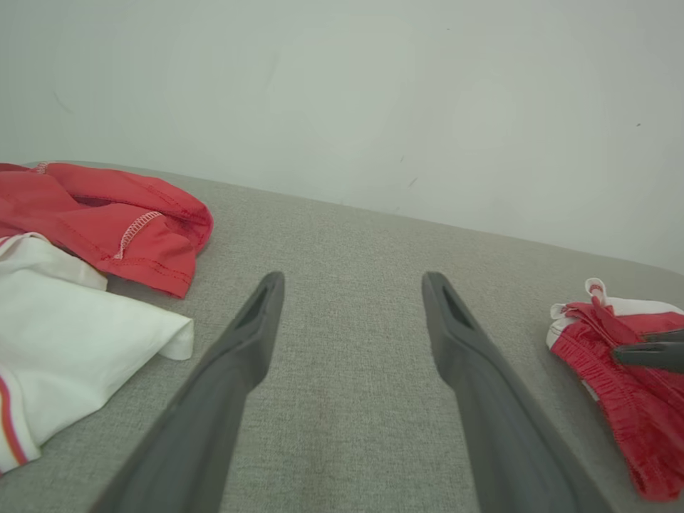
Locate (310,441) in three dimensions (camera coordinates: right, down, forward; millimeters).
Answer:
(-16, 95, 180)

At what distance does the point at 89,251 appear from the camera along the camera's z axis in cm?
21.9

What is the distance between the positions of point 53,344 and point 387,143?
51.7 centimetres

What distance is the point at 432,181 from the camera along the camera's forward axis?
0.615 m

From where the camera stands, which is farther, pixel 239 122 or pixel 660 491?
pixel 239 122

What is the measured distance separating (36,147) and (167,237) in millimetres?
501

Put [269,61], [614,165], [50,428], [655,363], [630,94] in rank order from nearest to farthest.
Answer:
[50,428] → [655,363] → [269,61] → [630,94] → [614,165]

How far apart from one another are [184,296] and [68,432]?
9.5cm

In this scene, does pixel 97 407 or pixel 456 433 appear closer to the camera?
pixel 97 407

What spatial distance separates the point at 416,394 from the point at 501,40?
540 mm

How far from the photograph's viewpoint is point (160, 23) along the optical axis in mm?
467

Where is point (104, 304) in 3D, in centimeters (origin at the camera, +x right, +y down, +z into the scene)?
(-12.3, 2.5, 17.9)

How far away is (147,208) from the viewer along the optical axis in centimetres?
27.7

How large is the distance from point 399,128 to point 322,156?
0.442 feet

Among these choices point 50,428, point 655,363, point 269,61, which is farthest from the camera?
point 269,61

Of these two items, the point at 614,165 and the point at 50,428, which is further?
the point at 614,165

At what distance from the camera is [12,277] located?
0.170m

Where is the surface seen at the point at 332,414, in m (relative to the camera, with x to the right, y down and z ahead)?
(-0.005, 0.087, 0.193)

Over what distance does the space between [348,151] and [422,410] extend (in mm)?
458

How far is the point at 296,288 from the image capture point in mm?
268

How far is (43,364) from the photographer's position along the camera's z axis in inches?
6.40

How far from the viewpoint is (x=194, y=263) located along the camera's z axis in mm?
250

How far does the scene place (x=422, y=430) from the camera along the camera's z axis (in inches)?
7.77
